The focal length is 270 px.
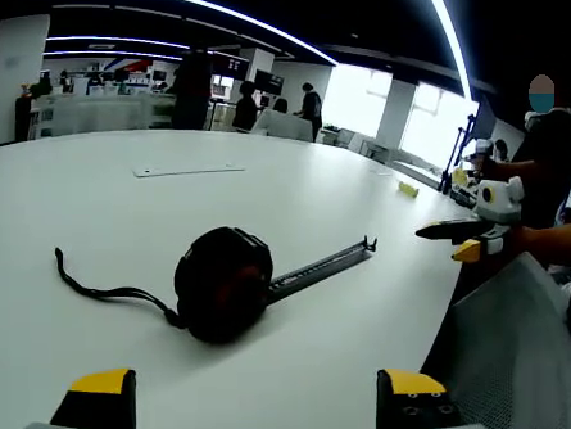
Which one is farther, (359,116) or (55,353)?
(359,116)

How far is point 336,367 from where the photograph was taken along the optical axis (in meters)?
0.212

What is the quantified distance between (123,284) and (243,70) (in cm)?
415.8

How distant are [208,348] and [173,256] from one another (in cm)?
13.8

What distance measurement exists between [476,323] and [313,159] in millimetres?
983

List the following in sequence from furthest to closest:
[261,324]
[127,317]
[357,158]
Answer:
[357,158]
[261,324]
[127,317]

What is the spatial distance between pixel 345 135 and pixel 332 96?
1.396 meters

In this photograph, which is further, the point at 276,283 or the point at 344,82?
the point at 344,82

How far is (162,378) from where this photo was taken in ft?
0.519

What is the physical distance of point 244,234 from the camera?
0.731 ft

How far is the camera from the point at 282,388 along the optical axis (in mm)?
181

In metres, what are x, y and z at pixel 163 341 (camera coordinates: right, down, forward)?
(-0.101, 0.103, 0.190)

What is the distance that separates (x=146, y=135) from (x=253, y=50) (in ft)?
22.154

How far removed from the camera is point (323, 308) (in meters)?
0.286

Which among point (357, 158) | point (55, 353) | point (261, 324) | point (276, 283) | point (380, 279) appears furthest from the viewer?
point (357, 158)

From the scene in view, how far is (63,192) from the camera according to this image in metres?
0.368

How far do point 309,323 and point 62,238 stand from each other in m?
0.324

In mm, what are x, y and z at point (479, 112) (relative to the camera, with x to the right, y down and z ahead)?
(1483, -837, 1579)

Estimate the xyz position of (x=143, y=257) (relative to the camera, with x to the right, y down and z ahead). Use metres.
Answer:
(-0.165, 0.046, 0.280)

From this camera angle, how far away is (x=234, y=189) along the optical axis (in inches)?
22.00

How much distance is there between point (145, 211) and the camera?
38.1 cm

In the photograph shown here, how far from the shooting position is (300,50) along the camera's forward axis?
19.774 ft

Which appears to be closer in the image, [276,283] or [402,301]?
[276,283]
